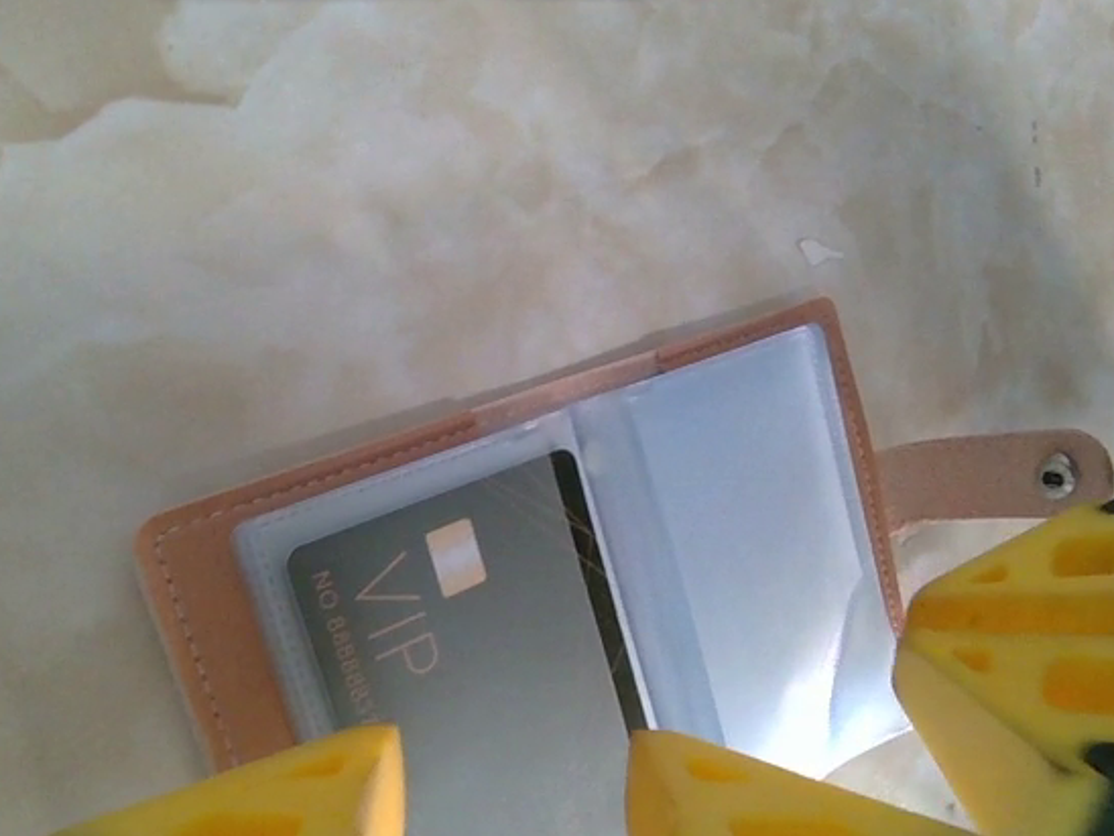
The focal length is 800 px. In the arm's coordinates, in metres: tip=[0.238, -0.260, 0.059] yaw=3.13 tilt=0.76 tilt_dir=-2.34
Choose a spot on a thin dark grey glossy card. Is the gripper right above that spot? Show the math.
Thin dark grey glossy card: pixel (464, 655)
Spot straight below the gripper: (382, 708)
Gap right in the picture ≈ 0.014 m
Gap up in the picture ≈ 0.007 m
Picture right, in the arm's axes = (cos(yaw), sin(yaw)) = (cos(3.13), sin(3.13)) = (-1.000, 0.012)
Picture up, in the arm's axes = (-sin(yaw), cos(yaw)) = (-0.012, -1.000)
Move = gap right × picture right + gap up × picture up = 0.014 × (-1.000, 0.012) + 0.007 × (-0.012, -1.000) = (-0.014, -0.007) m
New position = tip + move = (0.238, -0.260) + (-0.014, -0.007) = (0.224, -0.267) m
Distance to move = √((-0.014)² + (-0.007)²) = 0.016 m
Lined up (within 0.02 m)? 0.016 < 0.02, so yes
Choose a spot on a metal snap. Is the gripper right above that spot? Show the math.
Metal snap: pixel (1058, 476)
Spot straight below the gripper: (382, 708)
Gap right in the picture ≈ 0.143 m
Gap up in the picture ≈ 0.040 m
Picture right, in the arm's axes = (cos(yaw), sin(yaw)) = (cos(3.13), sin(3.13)) = (-1.000, 0.012)
Picture up, in the arm's axes = (-sin(yaw), cos(yaw)) = (-0.012, -1.000)
Move = gap right × picture right + gap up × picture up = 0.143 × (-1.000, 0.012) + 0.040 × (-0.012, -1.000) = (-0.143, -0.038) m
New position = tip + move = (0.238, -0.260) + (-0.143, -0.038) = (0.095, -0.298) m
Distance to move = √((-0.143)² + (-0.038)²) = 0.148 m
Lined up (within 0.02 m)? 0.148 ≥ 0.02, so no
